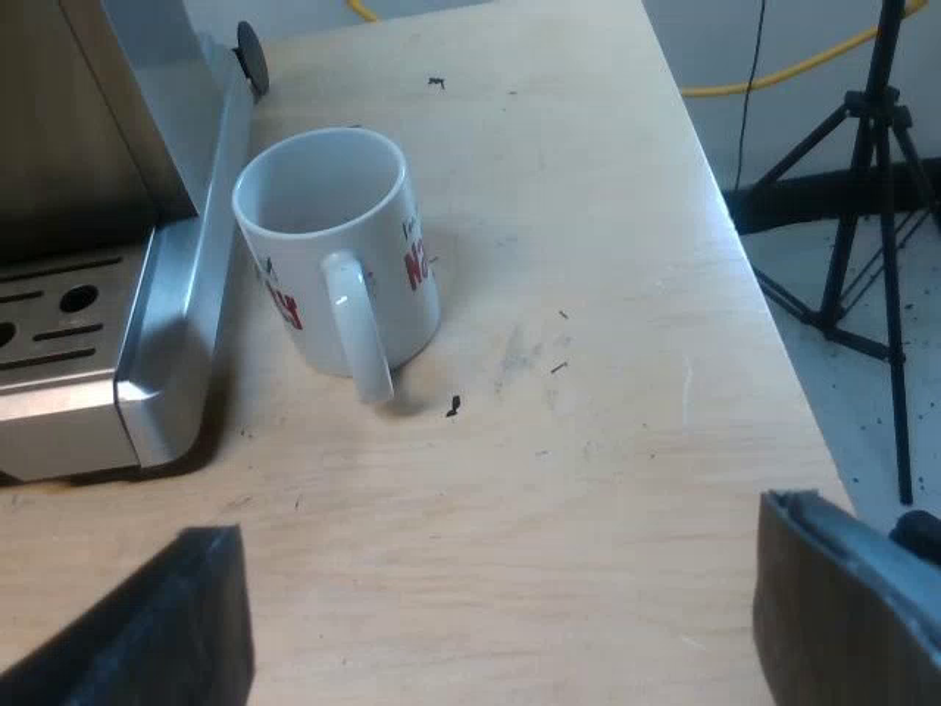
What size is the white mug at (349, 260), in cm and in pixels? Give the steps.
True size ≈ 12.3 cm
Edge pixels: (299, 135), (392, 368)
Size in the image = √((392 − 299)² + (368 − 135)²) = 251 px
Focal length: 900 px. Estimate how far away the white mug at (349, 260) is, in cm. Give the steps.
Distance = focal length × true size ÷ size in the image = 900 × 12.3 ÷ 251 = 44.1 cm
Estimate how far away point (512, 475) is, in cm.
40.9
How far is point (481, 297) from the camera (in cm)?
48.9
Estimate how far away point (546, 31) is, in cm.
66.9
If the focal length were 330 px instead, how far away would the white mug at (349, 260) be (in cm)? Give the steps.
Distance = focal length × true size ÷ size in the image = 330 × 12.3 ÷ 251 = 16.2 cm
